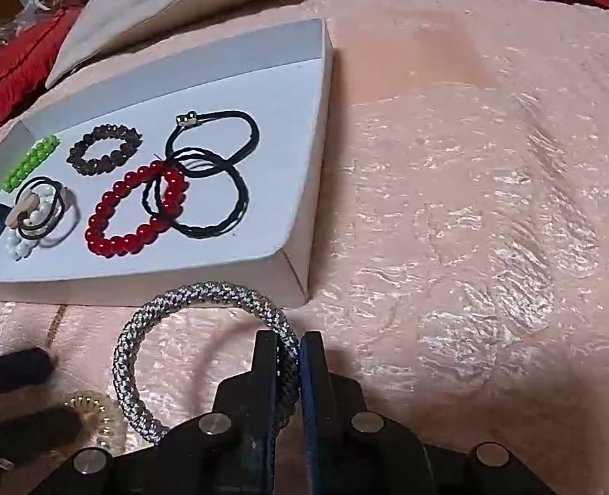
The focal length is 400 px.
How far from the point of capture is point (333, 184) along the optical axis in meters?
0.191

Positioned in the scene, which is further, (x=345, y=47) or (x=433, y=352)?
(x=345, y=47)

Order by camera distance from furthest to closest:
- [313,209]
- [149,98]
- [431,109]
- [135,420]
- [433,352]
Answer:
[149,98] → [431,109] → [313,209] → [433,352] → [135,420]

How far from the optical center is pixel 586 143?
16.3cm

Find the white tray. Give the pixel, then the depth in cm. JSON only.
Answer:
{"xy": [119, 288], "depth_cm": 16.0}

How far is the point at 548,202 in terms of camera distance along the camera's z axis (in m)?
0.150

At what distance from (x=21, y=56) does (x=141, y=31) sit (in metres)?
0.239

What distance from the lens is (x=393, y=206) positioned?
172 mm

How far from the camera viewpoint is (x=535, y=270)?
0.134m

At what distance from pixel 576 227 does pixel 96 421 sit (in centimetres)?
21.6

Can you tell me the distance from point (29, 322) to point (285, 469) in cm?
17.4

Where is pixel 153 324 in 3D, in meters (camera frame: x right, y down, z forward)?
(-0.050, 0.026, 0.125)

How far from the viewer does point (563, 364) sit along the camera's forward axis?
0.111 m

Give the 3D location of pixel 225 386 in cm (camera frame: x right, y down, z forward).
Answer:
(-2.0, 3.5, 9.6)

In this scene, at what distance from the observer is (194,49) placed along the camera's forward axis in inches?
11.19

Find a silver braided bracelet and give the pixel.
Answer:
(171,309)

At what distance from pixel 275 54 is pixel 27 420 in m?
0.282

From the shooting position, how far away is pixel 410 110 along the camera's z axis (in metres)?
0.208

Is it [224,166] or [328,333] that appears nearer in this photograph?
[328,333]
